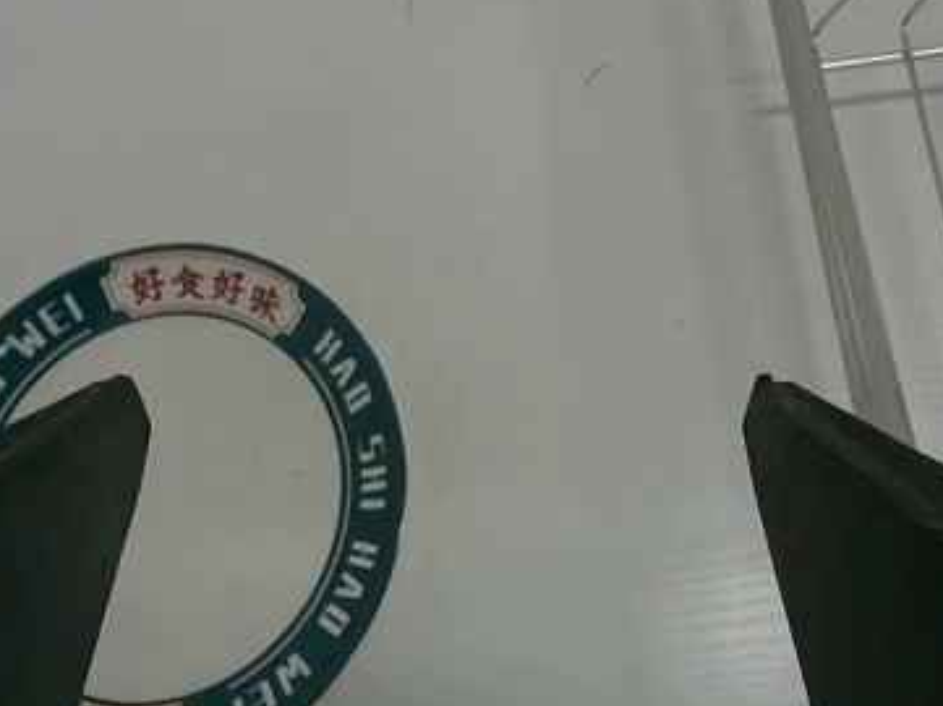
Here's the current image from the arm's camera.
Distance from the end of the fingers to the green-rimmed plate at (246, 464), please. Measure in mm. Answer: 218 millimetres
